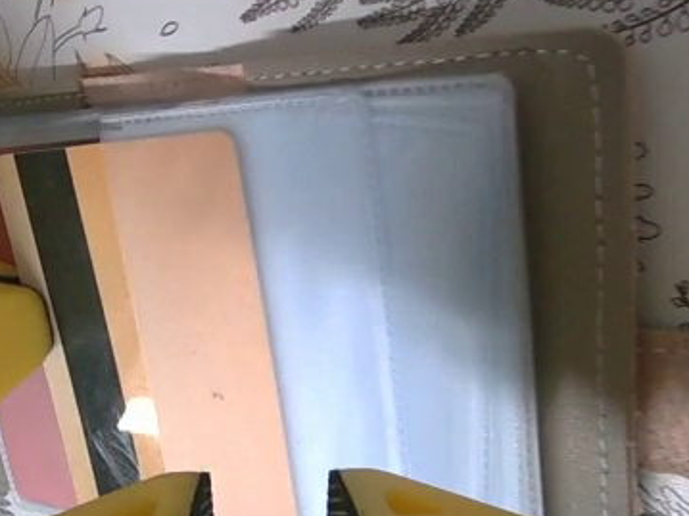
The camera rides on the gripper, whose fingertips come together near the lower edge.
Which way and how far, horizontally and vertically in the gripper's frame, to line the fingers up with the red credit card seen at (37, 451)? Go 5.4cm to the left and 5.2cm down.
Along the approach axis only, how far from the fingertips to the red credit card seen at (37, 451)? 6.7cm in the pointing direction.
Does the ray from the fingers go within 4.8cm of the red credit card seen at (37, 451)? nope
